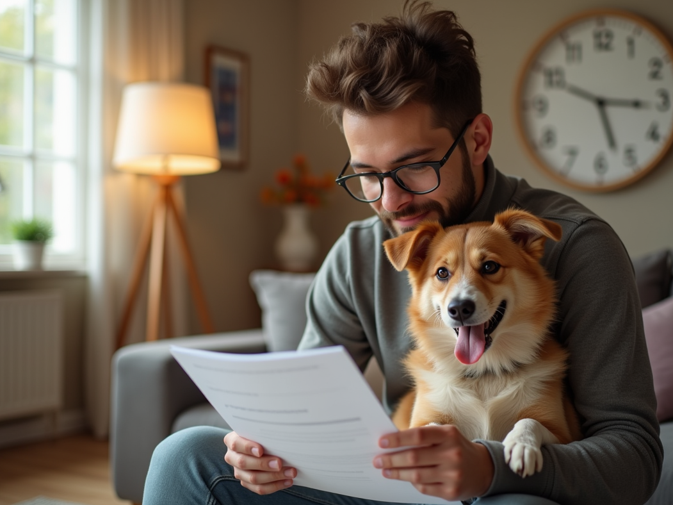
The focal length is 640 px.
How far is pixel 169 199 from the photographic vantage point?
3.46 m

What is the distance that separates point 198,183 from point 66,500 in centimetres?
211

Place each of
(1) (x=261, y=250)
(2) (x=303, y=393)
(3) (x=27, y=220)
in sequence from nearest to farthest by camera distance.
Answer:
(2) (x=303, y=393) → (3) (x=27, y=220) → (1) (x=261, y=250)

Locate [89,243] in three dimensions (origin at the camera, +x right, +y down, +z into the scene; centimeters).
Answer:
(-135, -5, 354)

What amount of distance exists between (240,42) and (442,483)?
3957mm

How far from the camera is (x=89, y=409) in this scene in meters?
3.46

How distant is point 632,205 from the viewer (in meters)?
3.45

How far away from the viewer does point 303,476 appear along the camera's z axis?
1.08m

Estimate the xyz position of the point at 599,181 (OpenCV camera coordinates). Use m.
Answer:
(1.45, -0.39, 3.51)

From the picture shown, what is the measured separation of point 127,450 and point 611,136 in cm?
285

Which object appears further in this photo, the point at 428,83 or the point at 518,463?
the point at 428,83

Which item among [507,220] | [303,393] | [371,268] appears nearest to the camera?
[303,393]

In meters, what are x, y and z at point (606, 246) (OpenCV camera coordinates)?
(0.48, -0.01, 1.15)

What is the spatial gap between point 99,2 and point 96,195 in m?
1.03

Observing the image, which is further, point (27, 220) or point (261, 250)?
point (261, 250)

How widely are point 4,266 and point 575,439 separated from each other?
2.97 meters

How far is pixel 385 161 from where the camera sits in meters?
1.29

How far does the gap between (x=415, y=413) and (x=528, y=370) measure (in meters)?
0.24

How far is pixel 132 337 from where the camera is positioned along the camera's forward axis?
3.56m

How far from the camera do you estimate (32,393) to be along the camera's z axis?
3.21m

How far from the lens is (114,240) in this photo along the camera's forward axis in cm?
353

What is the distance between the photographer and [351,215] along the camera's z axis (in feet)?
14.8

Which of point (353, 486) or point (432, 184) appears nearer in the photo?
point (353, 486)
